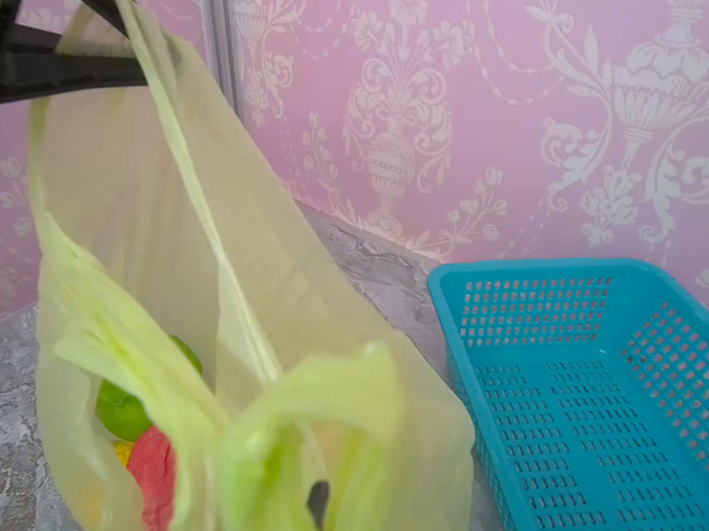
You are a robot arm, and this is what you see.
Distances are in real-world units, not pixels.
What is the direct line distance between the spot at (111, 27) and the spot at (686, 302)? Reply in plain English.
They're about 20.5 in apart.

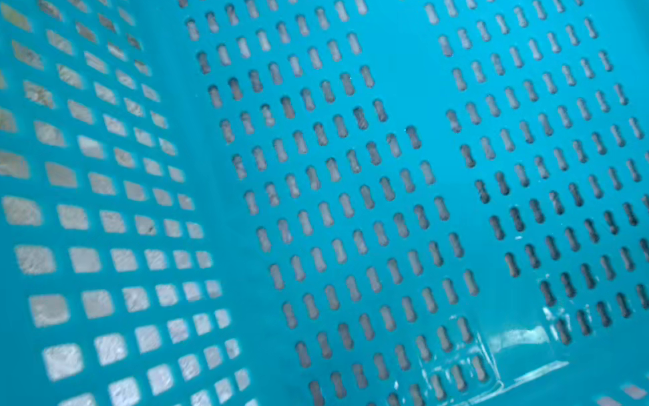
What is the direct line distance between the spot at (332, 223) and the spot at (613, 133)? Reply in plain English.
They're about 4.8 in apart.

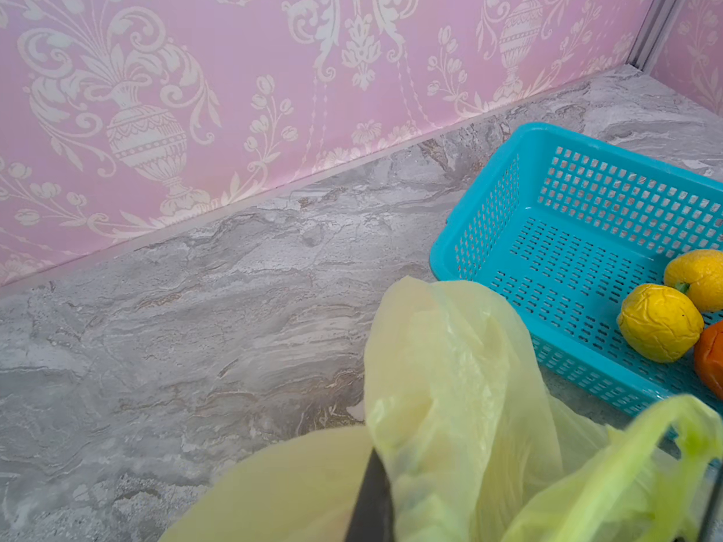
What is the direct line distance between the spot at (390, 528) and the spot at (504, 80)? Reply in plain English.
They're about 27.7 in apart.

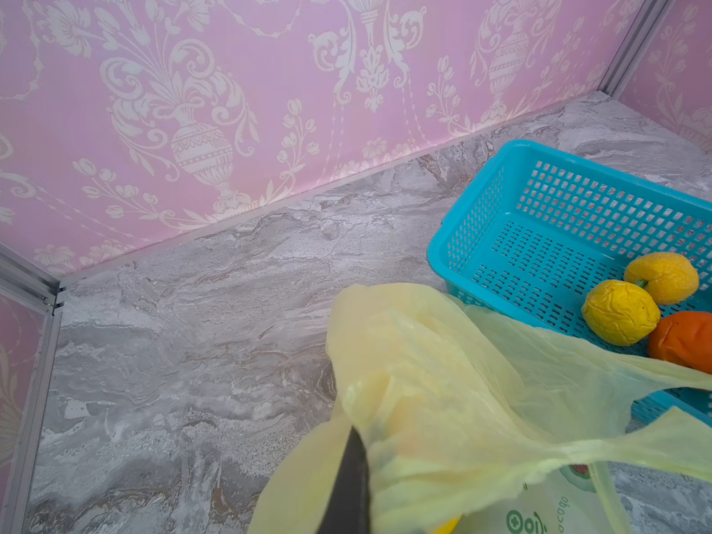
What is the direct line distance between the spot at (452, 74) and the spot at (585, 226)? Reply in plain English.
They're about 12.8 in apart.

